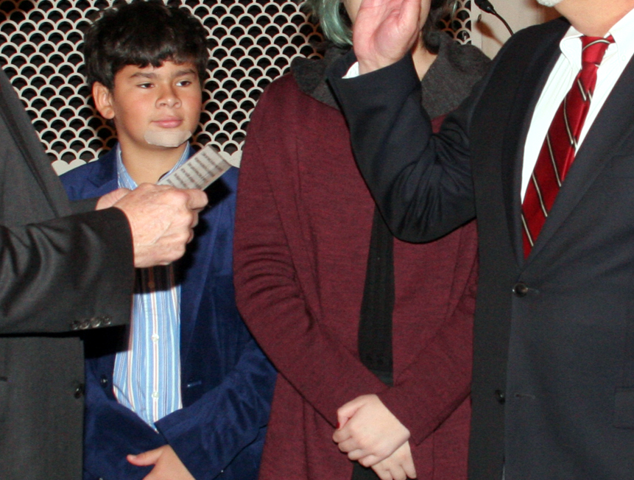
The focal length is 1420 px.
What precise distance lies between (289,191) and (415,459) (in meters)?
0.58

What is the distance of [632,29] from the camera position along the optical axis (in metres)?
2.34

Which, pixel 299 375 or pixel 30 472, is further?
pixel 299 375

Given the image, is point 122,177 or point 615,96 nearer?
point 615,96

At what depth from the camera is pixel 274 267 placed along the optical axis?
9.07ft

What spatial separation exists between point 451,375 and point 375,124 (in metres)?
0.49

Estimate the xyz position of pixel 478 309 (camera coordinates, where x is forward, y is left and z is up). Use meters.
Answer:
(2.45, -0.28, -0.12)

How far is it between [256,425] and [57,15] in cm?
242

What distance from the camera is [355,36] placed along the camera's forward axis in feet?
8.19

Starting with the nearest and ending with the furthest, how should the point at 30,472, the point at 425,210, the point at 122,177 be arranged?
the point at 30,472 → the point at 425,210 → the point at 122,177

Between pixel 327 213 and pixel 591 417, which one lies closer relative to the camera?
pixel 591 417

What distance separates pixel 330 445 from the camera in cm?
266

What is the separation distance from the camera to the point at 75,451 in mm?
2227

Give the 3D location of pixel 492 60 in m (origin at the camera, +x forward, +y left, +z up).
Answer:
(2.75, -0.34, 0.35)

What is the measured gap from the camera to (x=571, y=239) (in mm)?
2238

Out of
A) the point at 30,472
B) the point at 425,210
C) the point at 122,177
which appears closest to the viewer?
the point at 30,472

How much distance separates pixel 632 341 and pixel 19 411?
0.95 metres

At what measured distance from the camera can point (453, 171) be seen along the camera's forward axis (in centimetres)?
257

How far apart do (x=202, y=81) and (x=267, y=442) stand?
2.71 ft

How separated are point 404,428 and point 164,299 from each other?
0.68 meters

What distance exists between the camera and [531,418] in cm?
229

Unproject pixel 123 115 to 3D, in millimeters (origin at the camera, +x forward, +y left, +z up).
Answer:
(3012, 404, 261)

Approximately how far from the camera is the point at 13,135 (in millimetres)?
2126
